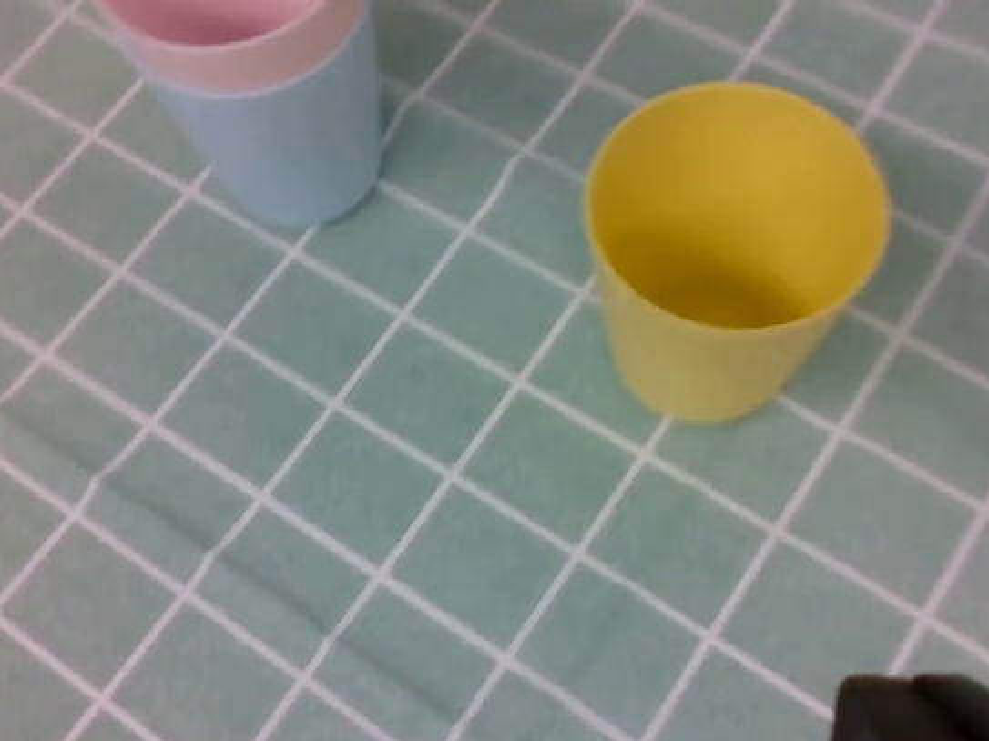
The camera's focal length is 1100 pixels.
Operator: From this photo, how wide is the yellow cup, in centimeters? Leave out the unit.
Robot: 7.8
